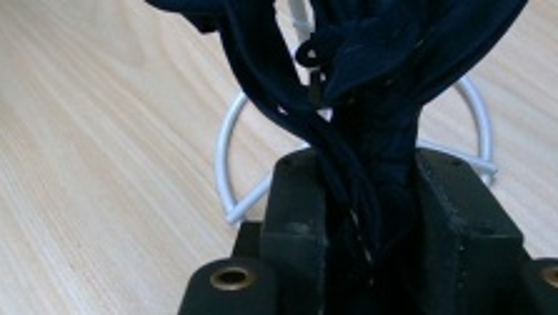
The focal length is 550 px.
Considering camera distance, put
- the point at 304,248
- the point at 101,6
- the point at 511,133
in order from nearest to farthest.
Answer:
the point at 304,248, the point at 511,133, the point at 101,6

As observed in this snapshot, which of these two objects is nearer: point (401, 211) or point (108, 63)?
point (401, 211)

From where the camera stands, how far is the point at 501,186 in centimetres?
24.3

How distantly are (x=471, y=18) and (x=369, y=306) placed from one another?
0.052 metres

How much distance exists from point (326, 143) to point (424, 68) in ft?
0.069

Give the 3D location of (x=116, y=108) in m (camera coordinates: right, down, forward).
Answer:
(-0.090, -0.027, 0.312)

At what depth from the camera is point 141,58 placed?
12.79 inches

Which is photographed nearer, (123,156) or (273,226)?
(273,226)

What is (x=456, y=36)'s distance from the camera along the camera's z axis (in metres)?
0.090

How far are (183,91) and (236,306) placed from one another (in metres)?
0.252

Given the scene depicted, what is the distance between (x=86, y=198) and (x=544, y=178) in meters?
0.226

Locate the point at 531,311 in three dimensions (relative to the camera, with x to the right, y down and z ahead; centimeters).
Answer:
(3.1, 1.9, 6.5)

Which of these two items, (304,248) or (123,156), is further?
(123,156)

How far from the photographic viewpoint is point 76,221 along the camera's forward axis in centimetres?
28.5

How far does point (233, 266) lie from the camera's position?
0.074 meters

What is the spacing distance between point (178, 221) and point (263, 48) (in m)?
0.192

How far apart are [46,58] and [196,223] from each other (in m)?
0.157

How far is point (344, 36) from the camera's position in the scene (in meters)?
0.090

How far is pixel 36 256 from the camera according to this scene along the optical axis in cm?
28.0

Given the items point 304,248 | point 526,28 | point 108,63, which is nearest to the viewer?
point 304,248

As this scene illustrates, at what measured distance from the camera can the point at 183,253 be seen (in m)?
0.262

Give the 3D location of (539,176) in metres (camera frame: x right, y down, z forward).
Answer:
(0.120, 0.009, 0.241)

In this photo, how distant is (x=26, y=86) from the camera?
1.104ft
